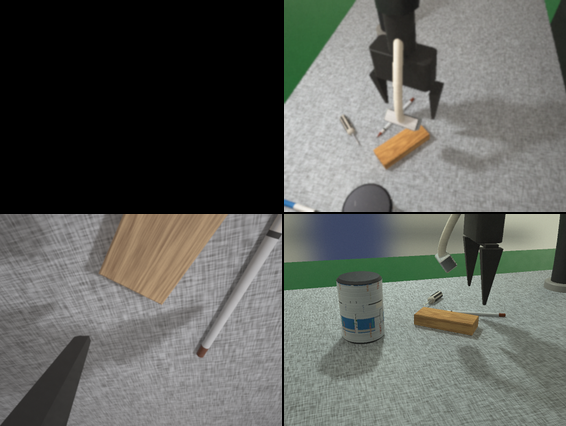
Operator: Work out how far the surface at [162, 294] is from the camera's viewpoint.
Robot: about 0.110 m
Operator: Need depth of the pen at [246, 279] from the camera.
Robot: about 0.120 m
Operator: Farther one, the surface at [73, 264] or the surface at [171, 242]?
Robot: the surface at [73, 264]
Operator: Along the viewing direction, how far away is the surface at [243, 249]?
Robot: about 0.115 m
Operator: Please report the distance between the lens and the surface at [100, 340].
Robot: about 0.168 m
